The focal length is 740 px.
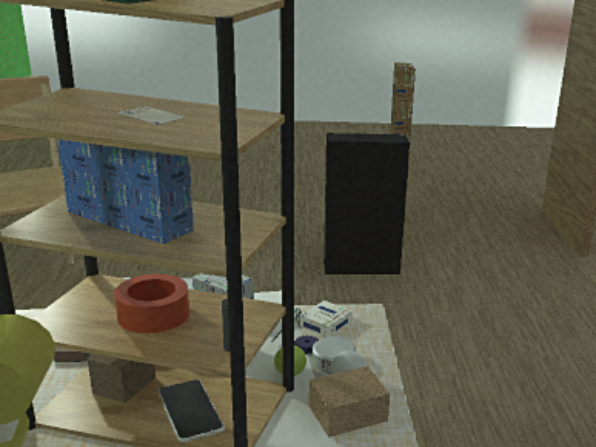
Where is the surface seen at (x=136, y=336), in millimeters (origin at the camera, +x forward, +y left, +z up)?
(1224, 251, -182)

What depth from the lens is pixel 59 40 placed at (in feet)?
4.12

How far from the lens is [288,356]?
1.35 m

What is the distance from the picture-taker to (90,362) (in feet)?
4.40

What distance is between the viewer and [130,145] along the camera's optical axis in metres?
1.03

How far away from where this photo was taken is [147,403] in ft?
4.40

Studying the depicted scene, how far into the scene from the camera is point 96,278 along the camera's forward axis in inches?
55.48

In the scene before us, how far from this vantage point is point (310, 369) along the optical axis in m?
1.45

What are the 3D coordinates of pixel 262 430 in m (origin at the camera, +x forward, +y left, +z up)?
(1.273, 0.058, -0.354)

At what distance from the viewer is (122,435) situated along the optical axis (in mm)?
1262
